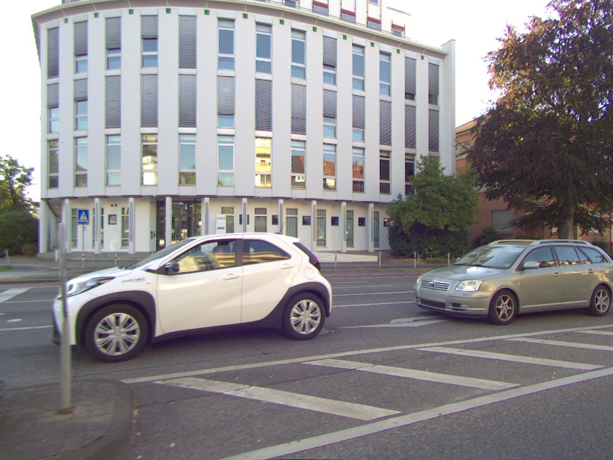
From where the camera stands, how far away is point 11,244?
26707 mm

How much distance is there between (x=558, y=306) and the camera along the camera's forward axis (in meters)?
7.36

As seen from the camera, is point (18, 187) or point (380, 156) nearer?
point (380, 156)

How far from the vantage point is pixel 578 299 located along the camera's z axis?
761cm

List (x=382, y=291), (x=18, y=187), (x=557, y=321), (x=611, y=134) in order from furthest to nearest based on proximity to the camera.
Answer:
(x=18, y=187), (x=611, y=134), (x=382, y=291), (x=557, y=321)

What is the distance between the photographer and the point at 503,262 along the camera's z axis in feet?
24.1

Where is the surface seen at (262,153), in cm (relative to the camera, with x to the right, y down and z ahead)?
(-341, -569, 2905)

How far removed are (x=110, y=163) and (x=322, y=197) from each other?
1649cm

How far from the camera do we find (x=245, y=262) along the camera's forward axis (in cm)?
505

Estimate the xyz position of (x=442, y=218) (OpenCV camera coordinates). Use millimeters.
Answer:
(8541, -695, 23805)

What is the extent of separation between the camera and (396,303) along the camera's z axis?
8.56 m

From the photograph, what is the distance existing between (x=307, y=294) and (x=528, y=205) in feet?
98.9

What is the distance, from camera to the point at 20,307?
7.72 m

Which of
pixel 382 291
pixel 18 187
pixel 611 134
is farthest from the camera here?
pixel 18 187

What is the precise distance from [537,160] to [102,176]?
2700cm

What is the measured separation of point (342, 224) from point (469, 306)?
67.1ft

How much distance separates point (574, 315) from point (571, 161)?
1852 cm

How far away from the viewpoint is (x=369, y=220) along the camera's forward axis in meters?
28.1

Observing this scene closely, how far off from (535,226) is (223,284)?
109 feet

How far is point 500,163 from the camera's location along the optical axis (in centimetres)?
2343

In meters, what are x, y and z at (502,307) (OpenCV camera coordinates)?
(3.48, 1.32, 6.74)

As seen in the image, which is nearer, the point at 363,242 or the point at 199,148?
the point at 199,148

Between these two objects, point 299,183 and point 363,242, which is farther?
point 363,242
